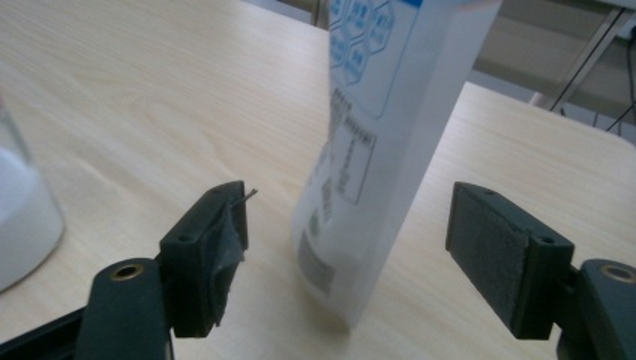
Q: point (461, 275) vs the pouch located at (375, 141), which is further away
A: Point (461, 275)
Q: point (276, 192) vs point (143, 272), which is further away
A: Point (276, 192)
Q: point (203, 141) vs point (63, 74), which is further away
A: Point (63, 74)
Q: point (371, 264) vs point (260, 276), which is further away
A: Point (260, 276)
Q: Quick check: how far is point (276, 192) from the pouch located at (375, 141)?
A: Approx. 15.0 cm
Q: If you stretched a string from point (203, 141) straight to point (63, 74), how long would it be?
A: Approx. 17.8 cm
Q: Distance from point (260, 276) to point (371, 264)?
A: Approx. 7.9 cm
